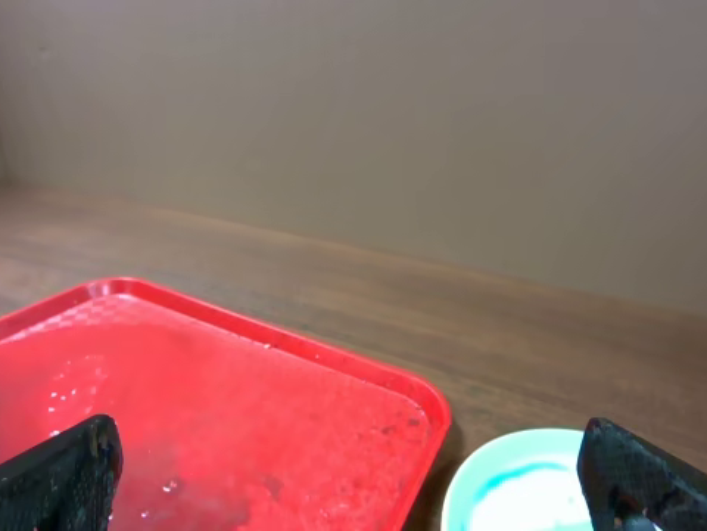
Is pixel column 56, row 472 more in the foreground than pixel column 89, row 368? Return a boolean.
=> true
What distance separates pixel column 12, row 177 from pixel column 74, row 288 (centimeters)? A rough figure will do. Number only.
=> 61
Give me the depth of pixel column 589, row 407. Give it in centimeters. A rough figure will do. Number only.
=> 40
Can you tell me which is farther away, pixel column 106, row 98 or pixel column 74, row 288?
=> pixel column 106, row 98
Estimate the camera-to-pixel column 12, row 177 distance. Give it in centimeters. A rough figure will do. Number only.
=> 93
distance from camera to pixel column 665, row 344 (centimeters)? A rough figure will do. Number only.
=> 49
